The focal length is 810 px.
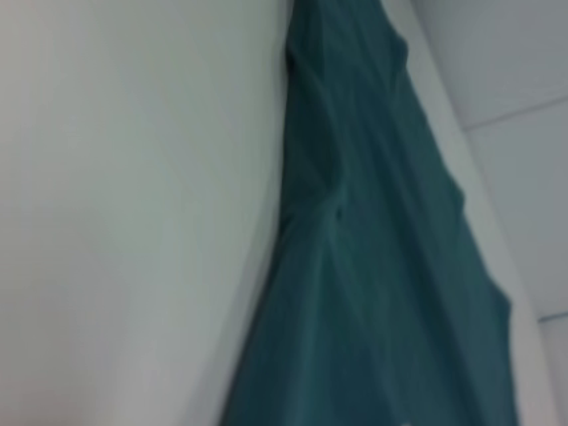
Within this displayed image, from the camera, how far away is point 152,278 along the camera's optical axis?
245 millimetres

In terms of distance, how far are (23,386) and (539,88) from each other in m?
0.99

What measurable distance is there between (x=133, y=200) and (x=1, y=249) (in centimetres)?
6.5

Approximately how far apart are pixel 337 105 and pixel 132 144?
273mm

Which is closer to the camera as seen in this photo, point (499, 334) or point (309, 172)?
point (309, 172)

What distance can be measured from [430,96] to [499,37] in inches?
6.76

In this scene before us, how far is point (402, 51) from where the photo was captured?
0.76 metres

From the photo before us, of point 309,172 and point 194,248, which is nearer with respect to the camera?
point 194,248

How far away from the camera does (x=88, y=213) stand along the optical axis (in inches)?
8.77

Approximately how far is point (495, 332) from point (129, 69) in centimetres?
65.4

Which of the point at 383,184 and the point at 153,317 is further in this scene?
the point at 383,184

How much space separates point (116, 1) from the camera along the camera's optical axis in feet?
0.89

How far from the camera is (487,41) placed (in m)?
1.04

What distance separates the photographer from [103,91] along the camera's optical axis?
24.7 centimetres

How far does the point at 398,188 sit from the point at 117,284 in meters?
0.39

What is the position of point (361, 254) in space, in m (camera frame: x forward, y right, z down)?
(0.464, 0.044, 0.024)

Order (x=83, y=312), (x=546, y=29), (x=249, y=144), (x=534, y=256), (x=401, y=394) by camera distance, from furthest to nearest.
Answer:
(x=534, y=256) → (x=546, y=29) → (x=401, y=394) → (x=249, y=144) → (x=83, y=312)

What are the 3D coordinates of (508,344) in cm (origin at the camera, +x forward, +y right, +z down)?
(86.5, 23.1, 13.5)

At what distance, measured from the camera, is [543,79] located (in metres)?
1.06

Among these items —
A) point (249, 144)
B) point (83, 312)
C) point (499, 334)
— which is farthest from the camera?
point (499, 334)

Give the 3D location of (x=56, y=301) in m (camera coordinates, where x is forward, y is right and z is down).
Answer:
(0.200, -0.057, 0.022)

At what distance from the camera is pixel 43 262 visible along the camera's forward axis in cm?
19.9

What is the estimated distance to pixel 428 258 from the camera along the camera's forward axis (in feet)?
2.00
